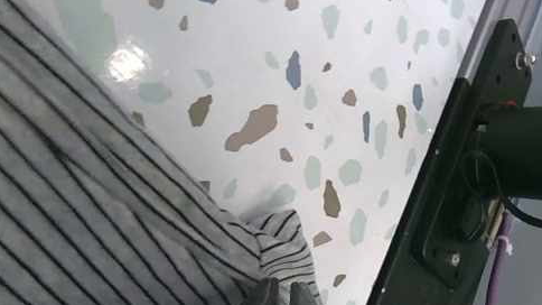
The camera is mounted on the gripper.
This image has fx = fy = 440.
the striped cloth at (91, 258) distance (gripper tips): 62 mm.
